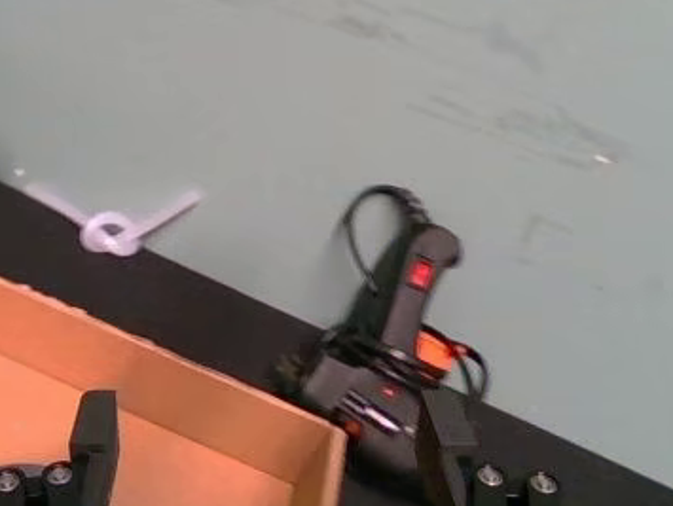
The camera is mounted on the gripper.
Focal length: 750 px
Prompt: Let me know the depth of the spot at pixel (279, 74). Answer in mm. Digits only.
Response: 337

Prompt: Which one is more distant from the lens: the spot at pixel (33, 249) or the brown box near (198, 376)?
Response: spot at pixel (33, 249)

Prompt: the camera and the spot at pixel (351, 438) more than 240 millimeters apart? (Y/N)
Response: Y

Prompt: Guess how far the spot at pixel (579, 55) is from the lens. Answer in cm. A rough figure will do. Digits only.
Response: 31

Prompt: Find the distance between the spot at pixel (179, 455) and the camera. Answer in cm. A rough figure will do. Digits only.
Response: 31

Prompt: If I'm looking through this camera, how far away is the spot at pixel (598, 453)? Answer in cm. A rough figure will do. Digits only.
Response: 42

